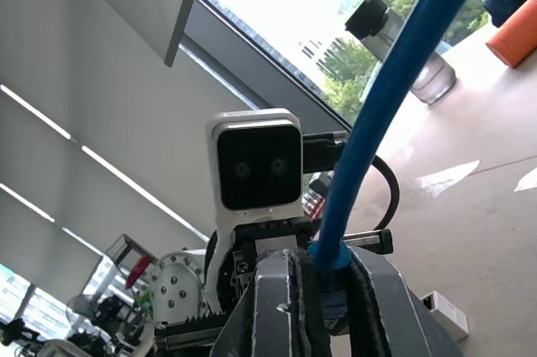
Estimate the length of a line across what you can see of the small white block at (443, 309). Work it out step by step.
Real span: about 4.1 cm
Opposite edges: (429, 292), (467, 336)
Span in the image = sqrt((467 - 429)^2 + (336 - 292)^2) = 58 px
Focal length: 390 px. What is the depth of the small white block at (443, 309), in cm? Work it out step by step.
Depth = focal length * real span / span in the image = 390 * 4.1 / 58 = 27.6 cm
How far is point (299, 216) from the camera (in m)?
0.202
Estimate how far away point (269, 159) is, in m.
0.196
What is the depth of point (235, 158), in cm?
19.0
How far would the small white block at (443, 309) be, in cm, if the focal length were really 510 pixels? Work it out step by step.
Depth = focal length * real span / span in the image = 510 * 4.1 / 58 = 36.1 cm
